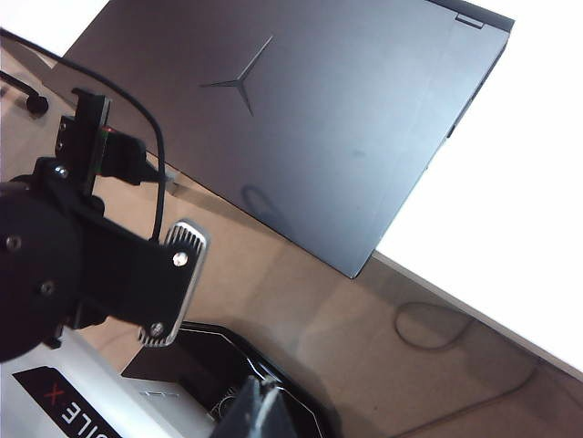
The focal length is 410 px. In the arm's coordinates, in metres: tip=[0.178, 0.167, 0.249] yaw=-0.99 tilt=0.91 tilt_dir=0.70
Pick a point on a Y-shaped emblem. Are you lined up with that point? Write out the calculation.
Y-shaped emblem: pixel (239, 81)
Spot straight below the gripper: (359, 371)
Offset right in the picture ≈ -0.079 m
Offset up in the picture ≈ 0.241 m
Picture right, in the arm's axes = (cos(yaw), sin(yaw)) = (cos(-0.99), sin(-0.99)) = (0.549, -0.836)
Picture up, in the arm's axes = (-sin(yaw), cos(yaw)) = (0.836, 0.549)
Move = offset right × picture right + offset up × picture up = -0.079 × (0.549, -0.836) + 0.241 × (0.836, 0.549) = (0.158, 0.198) m
Goal = tip + move = (0.178, 0.167) + (0.158, 0.198) = (0.336, 0.365) m
Length of the move = √(0.158² + 0.198²) = 0.253 m
Lined up (within 0.02 m)? 0.253 ≥ 0.02, so no
